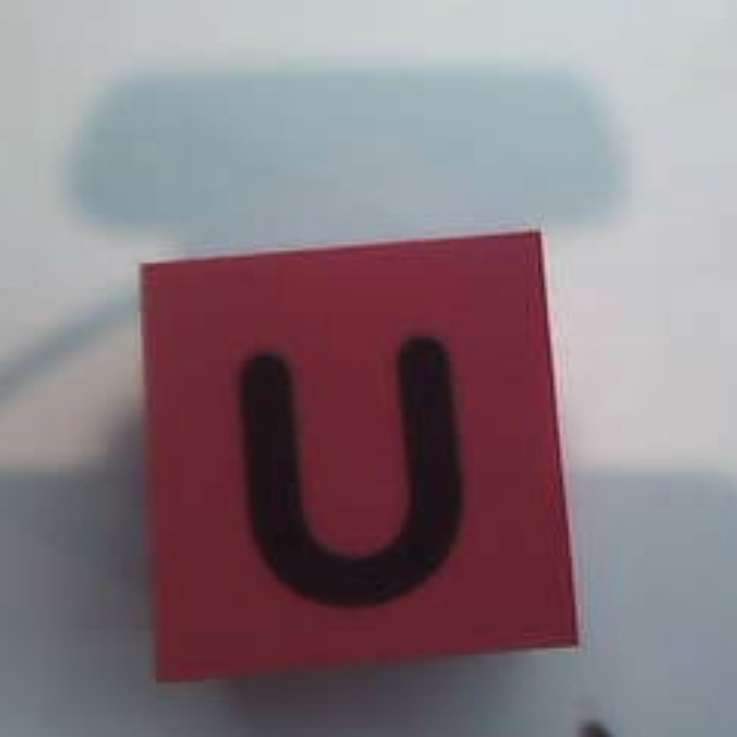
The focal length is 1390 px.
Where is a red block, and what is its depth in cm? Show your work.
Position in the image: (353, 426)
Endpoints: (331, 247), (368, 658)
Size in the image = sqrt((368 - 331)^2 + (658 - 247)^2) = 413 px
Physical size: about 5.0 cm
Distance from the camera = focal length * physical size / size in the image = 1390 * 5.0 / 413 = 16.8 cm
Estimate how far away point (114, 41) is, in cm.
23.2
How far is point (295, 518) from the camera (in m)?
0.169
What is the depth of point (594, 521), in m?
0.218
